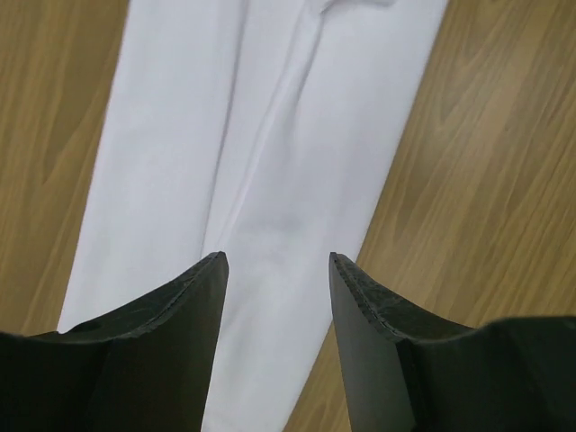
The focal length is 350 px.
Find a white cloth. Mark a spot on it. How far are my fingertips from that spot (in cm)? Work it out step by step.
Where the fingertips would meet: at (276, 259), depth: about 14.9 cm
White cloth: at (256, 116), depth: about 27.4 cm
Forward = object depth - fingertip depth = 27.4 - 14.9 = 12.5 cm
Right of the fingertips: about -2.0 cm
Down from the fingertips: about -9.7 cm
Distance = sqrt(forward^2 + right^2 + down^2) = sqrt(12.5^2 + (-2.0)^2 + (-9.7)^2) = 15.9 cm
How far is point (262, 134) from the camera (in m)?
0.28
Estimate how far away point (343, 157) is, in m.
0.27
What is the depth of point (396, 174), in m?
0.27
